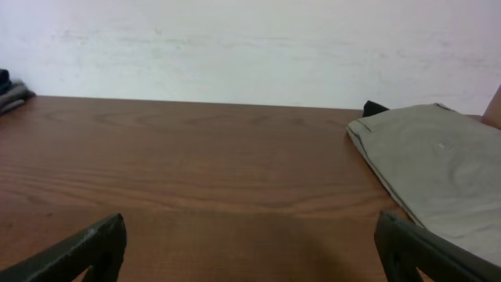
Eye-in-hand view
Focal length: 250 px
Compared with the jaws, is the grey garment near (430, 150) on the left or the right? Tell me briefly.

Right, no doubt.

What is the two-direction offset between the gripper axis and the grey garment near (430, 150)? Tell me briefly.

Move the gripper 28.3cm right and 10.6cm down.

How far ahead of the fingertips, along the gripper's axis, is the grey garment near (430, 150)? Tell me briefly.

The grey garment near (430, 150): 28.2cm.

